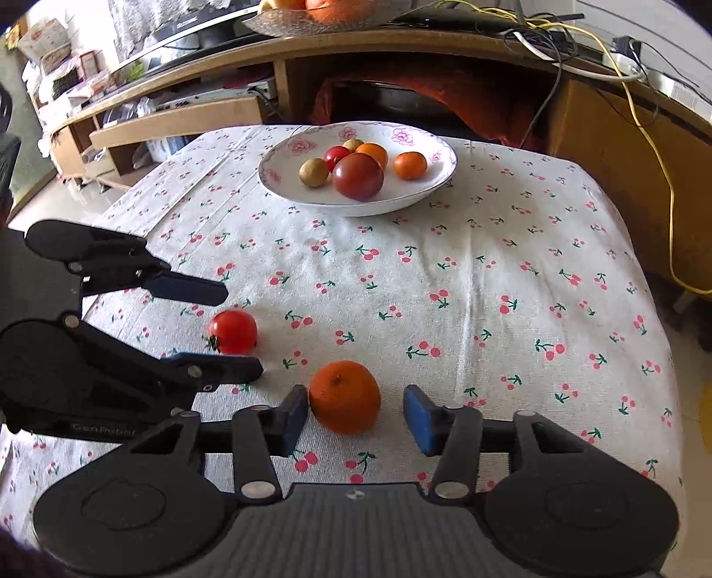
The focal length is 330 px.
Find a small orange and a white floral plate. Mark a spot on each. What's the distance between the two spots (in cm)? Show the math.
Small orange: pixel (345, 394), depth ≈ 12.7 cm
White floral plate: pixel (280, 165), depth ≈ 29.5 cm
Offset across the image ≈ 19.0 cm
Depth offset = 29.5 − 12.7 = 16.8 cm
Total distance = √(offset across the image² + depth offset²) = √(19.0² + 16.8²) = 25.4 cm
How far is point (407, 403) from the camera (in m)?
0.13
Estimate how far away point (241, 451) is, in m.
0.07
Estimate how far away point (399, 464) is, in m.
0.14
